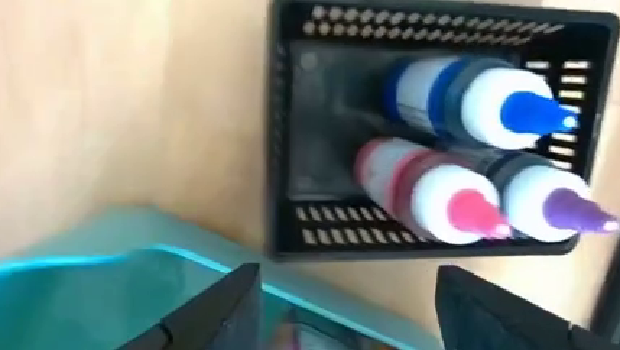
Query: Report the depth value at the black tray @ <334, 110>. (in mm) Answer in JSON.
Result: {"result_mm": 249}
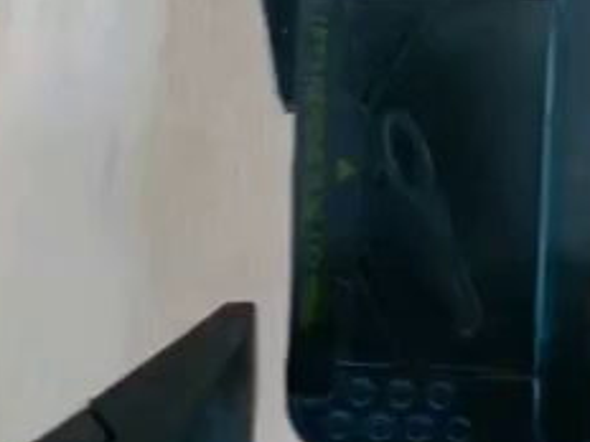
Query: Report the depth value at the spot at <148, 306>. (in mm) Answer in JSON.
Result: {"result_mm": 230}
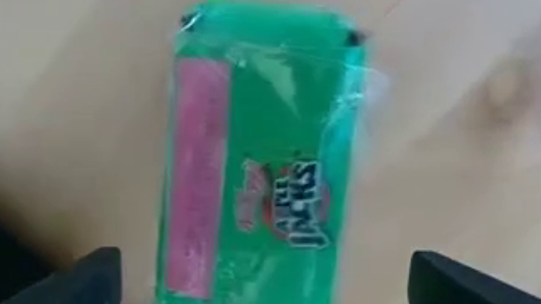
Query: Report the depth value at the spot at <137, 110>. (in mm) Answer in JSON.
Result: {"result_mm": 236}
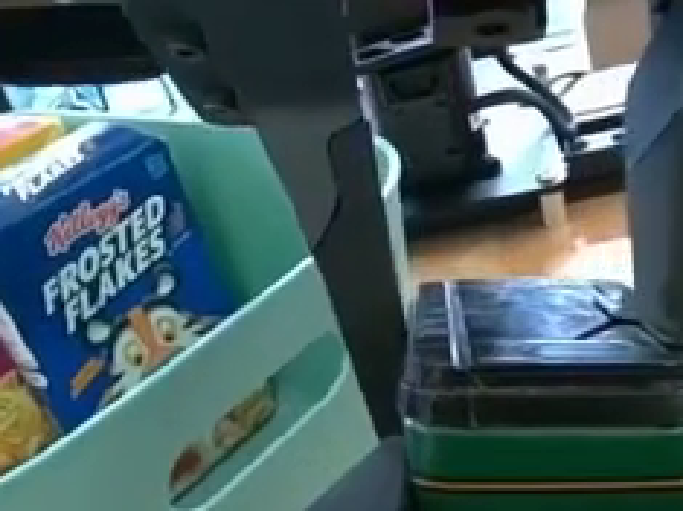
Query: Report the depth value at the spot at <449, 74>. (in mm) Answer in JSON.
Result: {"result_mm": 460}
